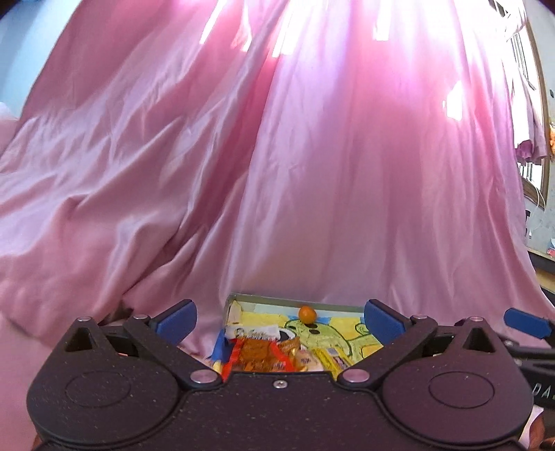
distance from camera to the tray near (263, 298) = 18.4 in
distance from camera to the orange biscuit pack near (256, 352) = 11.6 in
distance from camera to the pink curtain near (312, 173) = 16.9 in
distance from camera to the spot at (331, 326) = 18.2 in
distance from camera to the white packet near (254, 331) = 14.5 in
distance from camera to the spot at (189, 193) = 17.5 in
